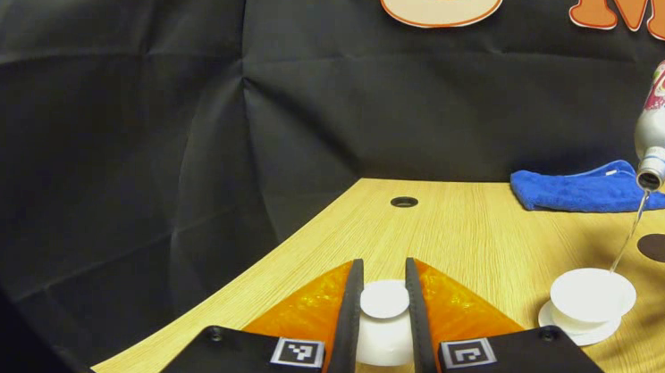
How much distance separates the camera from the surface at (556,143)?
about 49.2 centimetres
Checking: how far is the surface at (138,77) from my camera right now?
about 38.4 centimetres
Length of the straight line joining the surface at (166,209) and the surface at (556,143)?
about 83.6 centimetres
